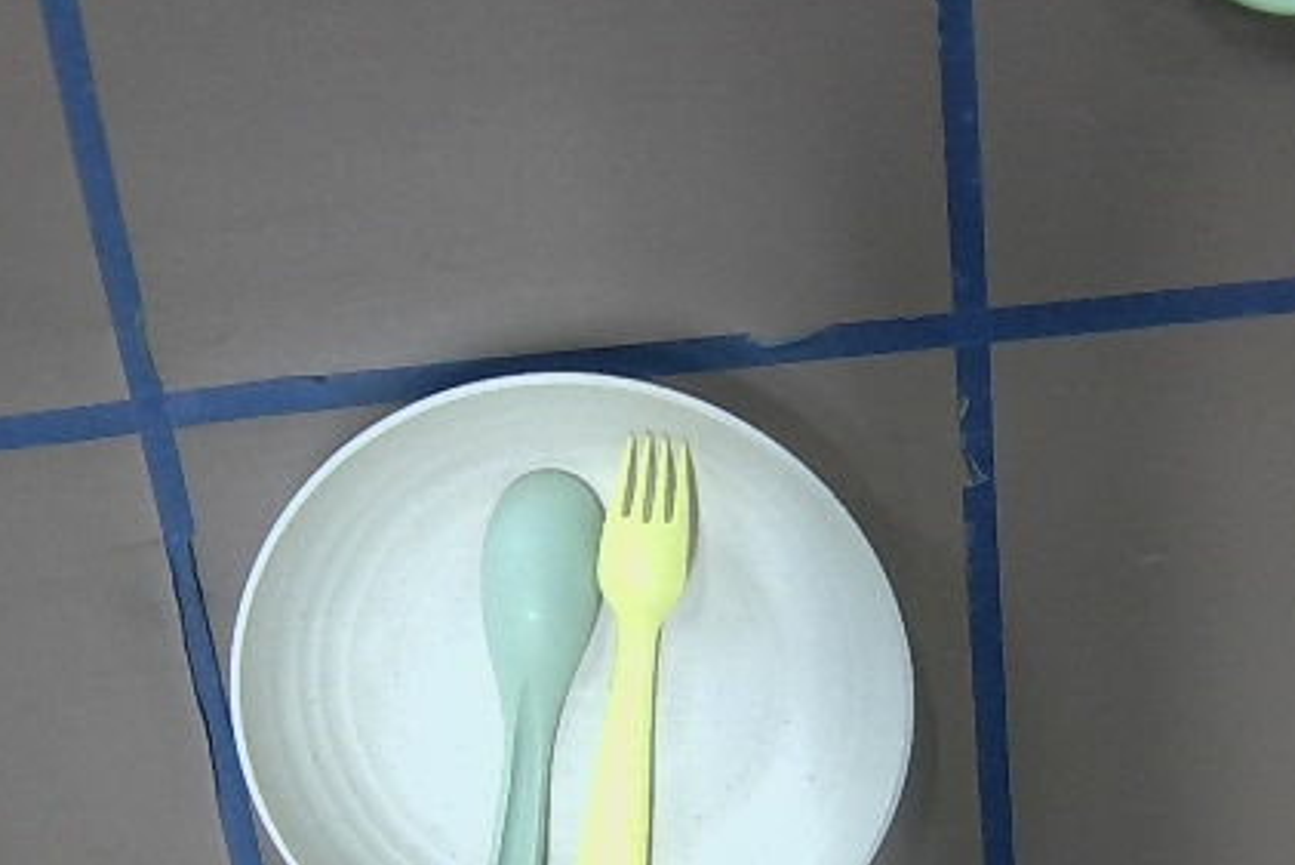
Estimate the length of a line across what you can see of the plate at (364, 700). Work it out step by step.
Real size ≈ 20.0 cm
Edge pixels: (267, 540), (878, 845)
Size in pixels = √((878 − 267)² + (845 − 540)²) = 683 px
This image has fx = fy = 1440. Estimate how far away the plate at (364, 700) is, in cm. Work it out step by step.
Distance = focal length × real size ÷ size in pixels = 1440 × 20.0 ÷ 683 = 42.2 cm
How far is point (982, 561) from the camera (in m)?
0.437
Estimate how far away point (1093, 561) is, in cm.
43.6
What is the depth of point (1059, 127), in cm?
40.0
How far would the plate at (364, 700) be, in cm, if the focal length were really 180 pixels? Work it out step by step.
Distance = focal length × real size ÷ size in pixels = 180 × 20.0 ÷ 683 = 5.3 cm
